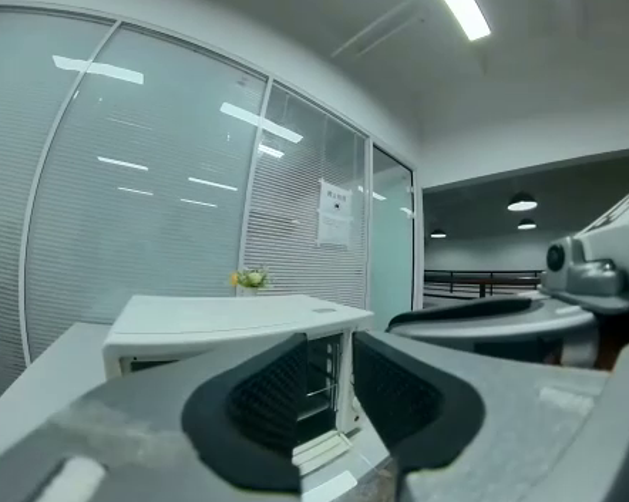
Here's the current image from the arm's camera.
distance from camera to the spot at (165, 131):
35.7 inches
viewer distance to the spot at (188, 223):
39.9 inches
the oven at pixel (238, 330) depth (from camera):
10.9 inches
